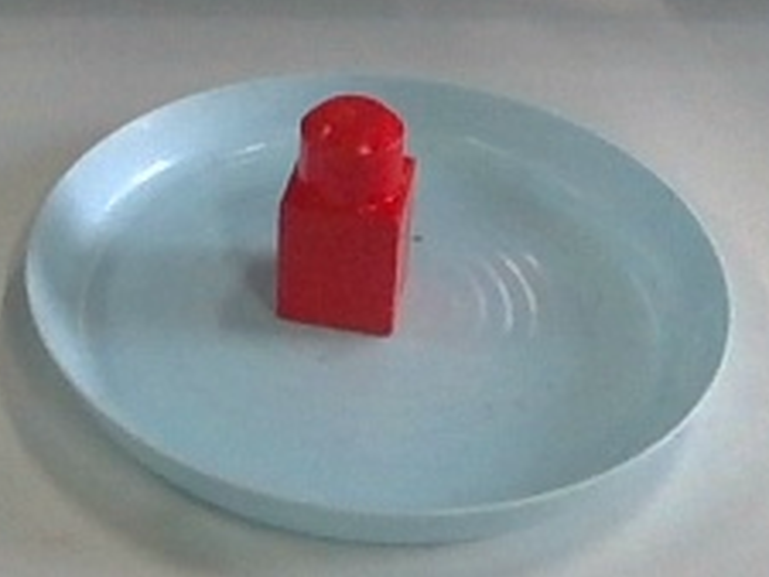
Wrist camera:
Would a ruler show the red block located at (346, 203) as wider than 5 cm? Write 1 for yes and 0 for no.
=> 0
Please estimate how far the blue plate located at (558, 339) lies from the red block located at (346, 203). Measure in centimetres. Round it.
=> Straight line: 7 cm.
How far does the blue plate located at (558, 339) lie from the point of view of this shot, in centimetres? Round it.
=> Around 36 cm.
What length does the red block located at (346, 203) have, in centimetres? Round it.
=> Somewhere around 6 cm.
